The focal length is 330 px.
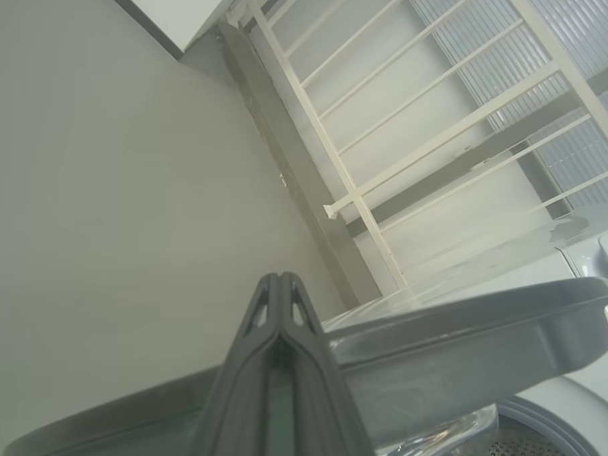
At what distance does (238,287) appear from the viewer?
886mm

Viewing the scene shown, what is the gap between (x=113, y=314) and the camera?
619mm

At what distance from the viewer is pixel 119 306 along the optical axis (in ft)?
2.08

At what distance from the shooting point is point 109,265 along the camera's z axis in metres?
0.66

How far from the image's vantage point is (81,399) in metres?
0.51

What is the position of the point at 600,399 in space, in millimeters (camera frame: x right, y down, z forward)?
(346, 200, 384)

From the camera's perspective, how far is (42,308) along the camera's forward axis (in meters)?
0.53

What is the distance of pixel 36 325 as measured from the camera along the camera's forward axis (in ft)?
1.69

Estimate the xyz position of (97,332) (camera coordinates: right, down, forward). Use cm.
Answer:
(-37.7, 19.1, 58.1)

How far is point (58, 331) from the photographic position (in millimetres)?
535

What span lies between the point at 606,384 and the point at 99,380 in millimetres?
722

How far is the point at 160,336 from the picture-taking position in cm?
66.7

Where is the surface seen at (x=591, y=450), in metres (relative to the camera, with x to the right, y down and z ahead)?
(0.341, 0.264, 0.388)
